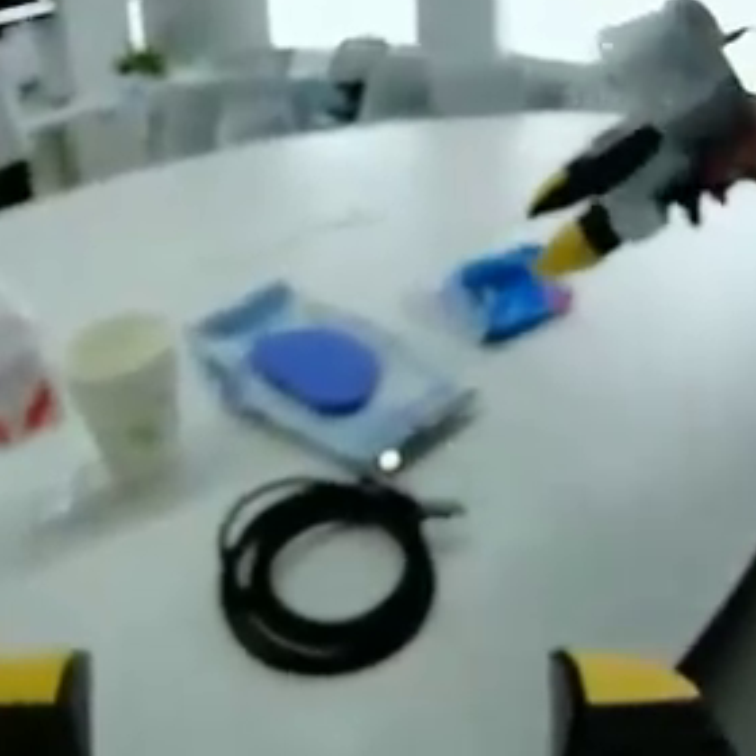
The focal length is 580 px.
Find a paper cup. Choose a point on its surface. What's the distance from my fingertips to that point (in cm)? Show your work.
Where the fingertips would meet: at (301, 640), depth ~ 12.4 cm
Paper cup: at (122, 357), depth ~ 30.0 cm
Ahead = object depth - fingertip depth = 30.0 - 12.4 = 17.6 cm
Right of the fingertips ~ -10.1 cm
Down from the fingertips ~ -8.4 cm
Distance = sqrt(ahead**2 + right**2 + down**2) = sqrt(17.6**2 + (-10.1)**2 + (-8.4)**2) = 22.0 cm
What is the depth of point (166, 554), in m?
0.294
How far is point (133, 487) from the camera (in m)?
0.337
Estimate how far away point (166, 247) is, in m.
0.668
